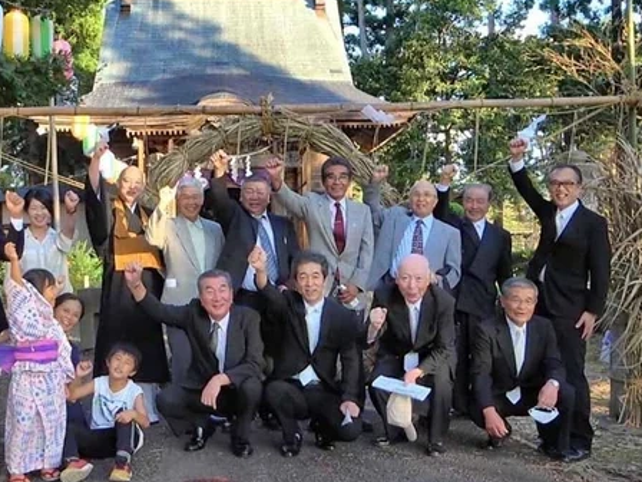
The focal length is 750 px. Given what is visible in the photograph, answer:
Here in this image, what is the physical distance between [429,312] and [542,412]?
0.84 metres

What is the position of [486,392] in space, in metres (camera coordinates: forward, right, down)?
(4.51, 0.95, 0.88)

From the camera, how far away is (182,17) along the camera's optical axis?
596 inches

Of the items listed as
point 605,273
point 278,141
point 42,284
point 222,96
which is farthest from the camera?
point 222,96

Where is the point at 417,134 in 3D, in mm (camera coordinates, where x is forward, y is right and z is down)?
(16472, 2069, -2320)

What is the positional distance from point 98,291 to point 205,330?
110 inches

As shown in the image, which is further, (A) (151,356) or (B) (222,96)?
(B) (222,96)

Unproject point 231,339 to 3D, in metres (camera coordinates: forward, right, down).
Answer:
(4.31, -0.52, 0.57)

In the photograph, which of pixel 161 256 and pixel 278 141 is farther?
pixel 278 141

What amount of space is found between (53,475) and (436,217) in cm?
298

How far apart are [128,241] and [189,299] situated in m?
0.53

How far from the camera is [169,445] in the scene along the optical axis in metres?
4.44

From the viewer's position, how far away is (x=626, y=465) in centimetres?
462

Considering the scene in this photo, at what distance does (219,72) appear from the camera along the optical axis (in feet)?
44.3

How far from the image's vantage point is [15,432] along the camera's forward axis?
3688 mm

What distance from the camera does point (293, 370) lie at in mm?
4396

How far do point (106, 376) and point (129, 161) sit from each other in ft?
25.0

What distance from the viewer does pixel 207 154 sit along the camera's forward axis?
5.75 meters

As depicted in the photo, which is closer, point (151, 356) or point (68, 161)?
point (151, 356)

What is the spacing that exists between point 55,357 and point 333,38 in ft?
40.5

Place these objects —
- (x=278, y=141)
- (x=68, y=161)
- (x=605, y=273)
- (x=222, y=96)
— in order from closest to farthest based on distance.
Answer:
(x=605, y=273)
(x=278, y=141)
(x=222, y=96)
(x=68, y=161)

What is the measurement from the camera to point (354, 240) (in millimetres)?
5013

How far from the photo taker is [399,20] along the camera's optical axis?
70.7ft
